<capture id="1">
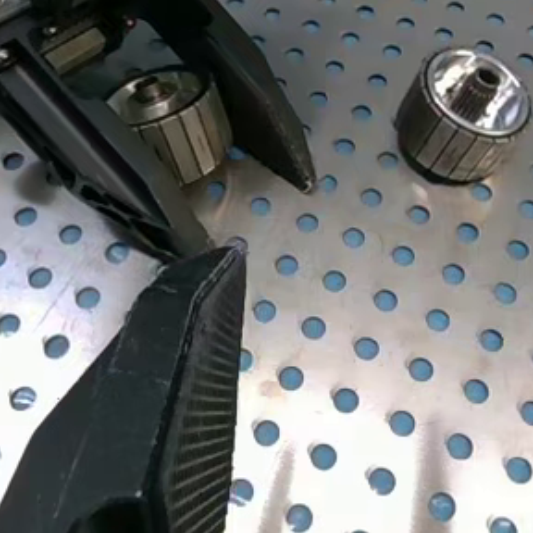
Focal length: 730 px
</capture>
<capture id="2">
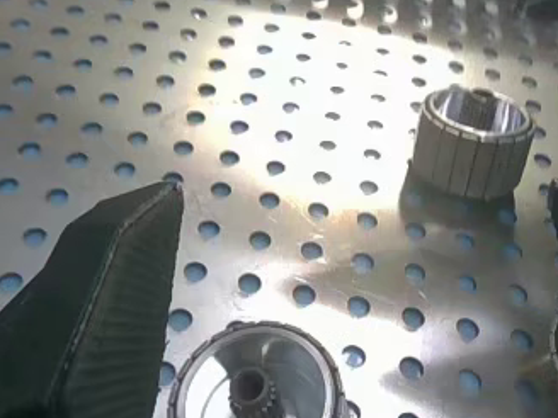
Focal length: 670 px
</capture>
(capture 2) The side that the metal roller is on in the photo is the right.
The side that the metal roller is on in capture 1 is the right.
